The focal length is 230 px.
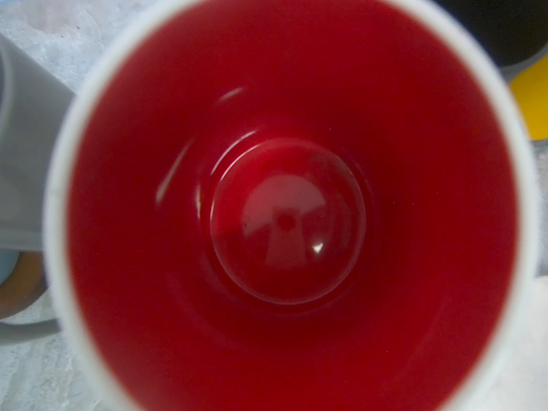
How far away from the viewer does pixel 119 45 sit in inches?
1.75

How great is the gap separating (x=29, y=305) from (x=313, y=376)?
0.24 meters

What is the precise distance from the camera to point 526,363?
0.15 metres

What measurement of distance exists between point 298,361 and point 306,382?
0.01 m

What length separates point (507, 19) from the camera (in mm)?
120

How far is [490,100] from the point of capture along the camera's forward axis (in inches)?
1.55

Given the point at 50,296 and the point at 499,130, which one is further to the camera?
the point at 50,296

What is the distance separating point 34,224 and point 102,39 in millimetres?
228

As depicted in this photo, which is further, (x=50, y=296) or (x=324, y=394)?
(x=50, y=296)

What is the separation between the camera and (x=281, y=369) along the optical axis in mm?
71

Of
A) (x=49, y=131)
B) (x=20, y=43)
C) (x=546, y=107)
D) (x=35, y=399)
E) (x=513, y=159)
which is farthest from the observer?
(x=20, y=43)

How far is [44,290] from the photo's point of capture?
0.640 ft

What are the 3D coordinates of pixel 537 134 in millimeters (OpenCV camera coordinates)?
(200, -50, 166)

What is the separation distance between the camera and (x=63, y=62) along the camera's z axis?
243mm

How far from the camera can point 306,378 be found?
2.50 inches

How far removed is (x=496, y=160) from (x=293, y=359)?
73 mm

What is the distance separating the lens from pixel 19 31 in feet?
0.84

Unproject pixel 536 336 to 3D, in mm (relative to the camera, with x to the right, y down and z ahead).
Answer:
(193, 90, 157)

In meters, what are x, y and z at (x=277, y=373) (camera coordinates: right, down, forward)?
(0.001, 0.045, 0.065)

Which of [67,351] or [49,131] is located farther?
[67,351]

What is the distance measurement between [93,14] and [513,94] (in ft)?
1.25

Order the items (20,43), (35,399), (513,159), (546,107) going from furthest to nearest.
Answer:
(20,43) > (35,399) > (546,107) > (513,159)
